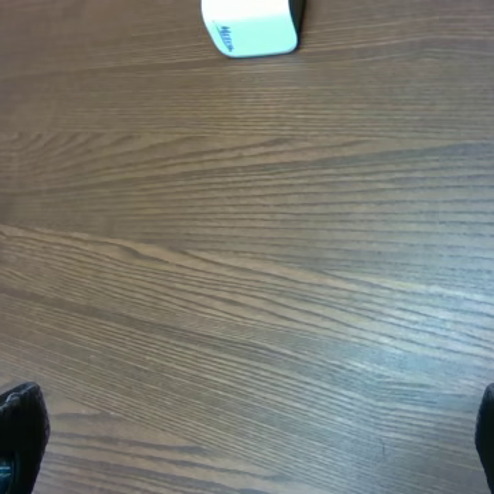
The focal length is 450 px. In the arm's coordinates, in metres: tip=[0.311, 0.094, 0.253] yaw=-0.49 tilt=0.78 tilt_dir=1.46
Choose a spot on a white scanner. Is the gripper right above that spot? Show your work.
White scanner: at (253, 26)
Going straight down, the gripper lands at: (380, 387)
Gap right in the picture ≈ -0.092 m
Gap up in the picture ≈ 0.324 m
Picture right, in the arm's axes = (cos(yaw), sin(yaw)) = (cos(-0.49), sin(-0.49)) = (0.882, -0.471)
Picture up, in the arm's axes = (-sin(yaw), cos(yaw)) = (0.471, 0.882)
Move = gap right × picture right + gap up × picture up = -0.092 × (0.882, -0.471) + 0.324 × (0.471, 0.882) = (0.071, 0.329) m
Goal = tip + move = (0.311, 0.094) + (0.071, 0.329) = (0.382, 0.423) m
Distance to move = √(0.071² + 0.329²) = 0.337 m
Lined up (within 0.02 m)? 0.337 ≥ 0.02, so no
